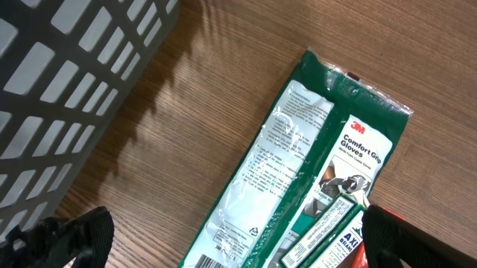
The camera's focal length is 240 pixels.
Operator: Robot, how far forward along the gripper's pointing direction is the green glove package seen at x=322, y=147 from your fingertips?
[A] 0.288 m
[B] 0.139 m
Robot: B
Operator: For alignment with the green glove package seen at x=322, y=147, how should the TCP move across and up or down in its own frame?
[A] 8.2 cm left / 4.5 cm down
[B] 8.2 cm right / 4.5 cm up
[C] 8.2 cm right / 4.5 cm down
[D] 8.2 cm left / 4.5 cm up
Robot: C
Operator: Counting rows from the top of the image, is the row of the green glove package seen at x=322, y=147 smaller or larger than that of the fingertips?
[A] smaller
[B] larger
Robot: A
